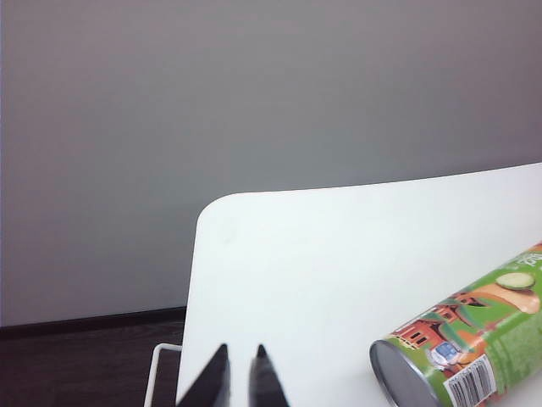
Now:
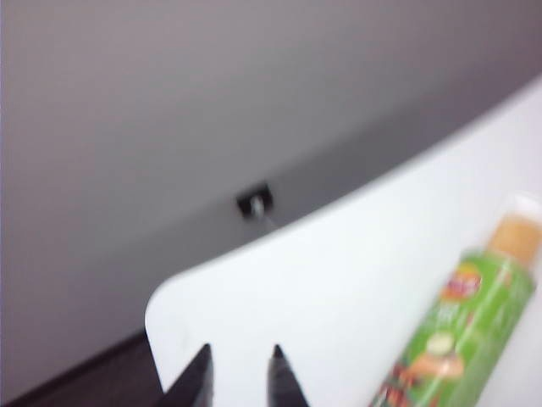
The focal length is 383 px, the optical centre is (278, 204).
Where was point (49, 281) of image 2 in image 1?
[118, 213]
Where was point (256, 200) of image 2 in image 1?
hidden
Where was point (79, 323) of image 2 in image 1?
[122, 270]
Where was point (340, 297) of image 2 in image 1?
[400, 251]
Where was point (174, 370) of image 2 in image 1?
[208, 259]
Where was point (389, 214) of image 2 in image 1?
[477, 204]
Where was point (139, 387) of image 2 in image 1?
[144, 363]
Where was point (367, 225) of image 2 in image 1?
[450, 206]
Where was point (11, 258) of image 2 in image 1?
[99, 173]
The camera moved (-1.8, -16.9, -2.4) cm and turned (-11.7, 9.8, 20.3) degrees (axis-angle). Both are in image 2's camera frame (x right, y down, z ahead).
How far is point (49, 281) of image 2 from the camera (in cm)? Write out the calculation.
Match in image 1: (118, 213)
Lens distortion: small
With the camera's turn undone = (118, 213) rotated by (11.7, -9.8, -20.3) degrees = (36, 206)
Parallax in y = 206 - 281 = -75 px
Pixels from centre = 206 - 204 = 2 px
Depth = (focal length × move down - pixels from centre × move ahead) / parallax = (383 × (-16.9) - 2 × (-2.4)) / (-75) = (-6472.7 - (-4.8)) / (-75) = -6467.9 / (-75) = 86.2 cm
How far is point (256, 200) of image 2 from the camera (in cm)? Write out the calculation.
Match in image 1: hidden, so can't triangulate
Depth by eye ≈ 95.6 cm
